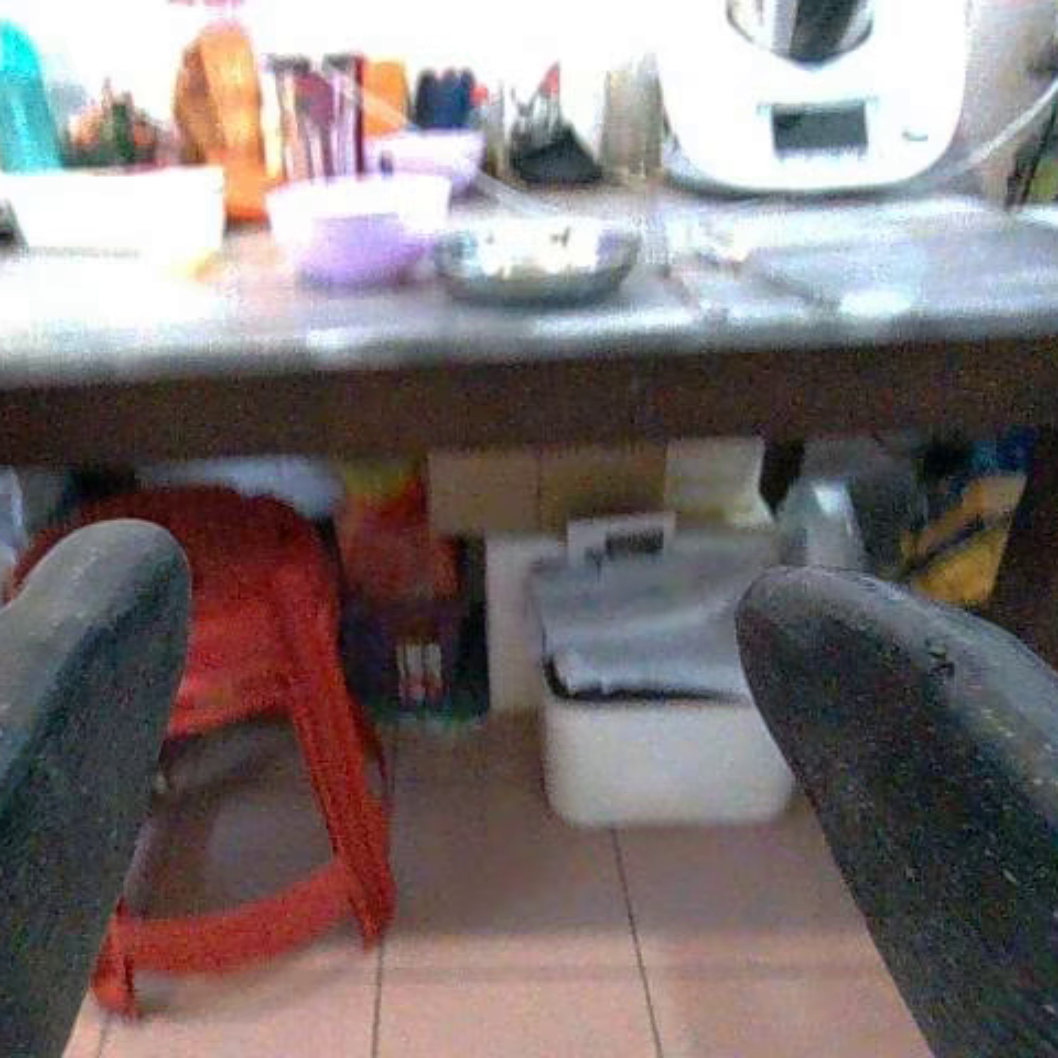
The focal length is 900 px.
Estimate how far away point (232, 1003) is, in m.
0.935
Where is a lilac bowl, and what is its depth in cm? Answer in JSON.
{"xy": [351, 230], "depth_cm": 63.3}
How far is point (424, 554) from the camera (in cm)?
121.3
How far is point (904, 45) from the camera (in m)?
0.902
